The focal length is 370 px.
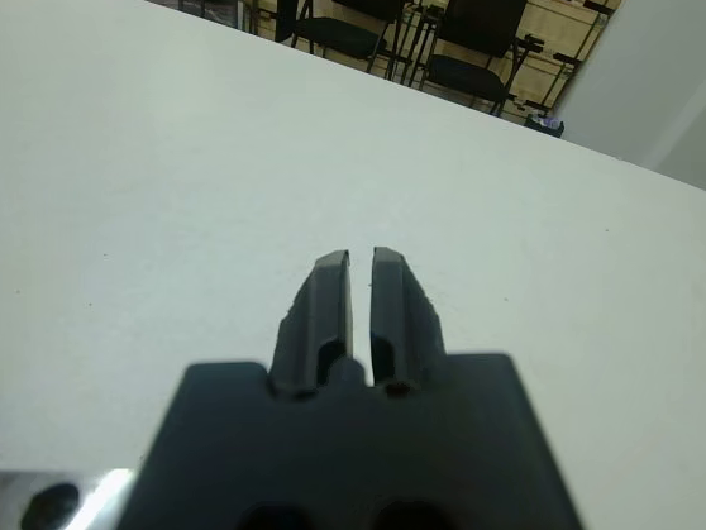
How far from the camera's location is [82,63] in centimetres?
36.0

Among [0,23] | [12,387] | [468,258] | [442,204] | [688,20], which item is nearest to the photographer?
[12,387]

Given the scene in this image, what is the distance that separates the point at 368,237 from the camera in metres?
0.255

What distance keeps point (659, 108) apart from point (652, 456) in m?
2.388

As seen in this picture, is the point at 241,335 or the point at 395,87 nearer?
the point at 241,335

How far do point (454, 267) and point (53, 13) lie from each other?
567 mm

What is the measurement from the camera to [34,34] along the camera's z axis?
390 mm

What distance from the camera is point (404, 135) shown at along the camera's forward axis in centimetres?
40.6

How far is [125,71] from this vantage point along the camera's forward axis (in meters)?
0.368

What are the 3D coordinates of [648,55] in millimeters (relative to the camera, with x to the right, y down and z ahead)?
(1454, -1035, 1811)

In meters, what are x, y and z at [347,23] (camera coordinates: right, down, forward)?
(-0.032, -1.377, 2.167)

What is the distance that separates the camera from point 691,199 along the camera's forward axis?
0.480 metres

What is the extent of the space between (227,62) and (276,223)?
1.013 ft

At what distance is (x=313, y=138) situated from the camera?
35.0cm

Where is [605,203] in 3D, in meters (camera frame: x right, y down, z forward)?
(0.269, -0.066, 0.396)

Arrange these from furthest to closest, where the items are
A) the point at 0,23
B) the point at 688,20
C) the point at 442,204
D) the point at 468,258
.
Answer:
1. the point at 688,20
2. the point at 0,23
3. the point at 442,204
4. the point at 468,258

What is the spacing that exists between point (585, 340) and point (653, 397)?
44 millimetres

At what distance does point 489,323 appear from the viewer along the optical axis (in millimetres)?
218

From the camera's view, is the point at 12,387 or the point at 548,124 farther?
the point at 548,124

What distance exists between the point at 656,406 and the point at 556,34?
2.414 m

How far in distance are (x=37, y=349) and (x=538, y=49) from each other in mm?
2483

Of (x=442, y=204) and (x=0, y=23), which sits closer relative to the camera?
(x=442, y=204)

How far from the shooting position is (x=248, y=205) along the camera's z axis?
0.251 m
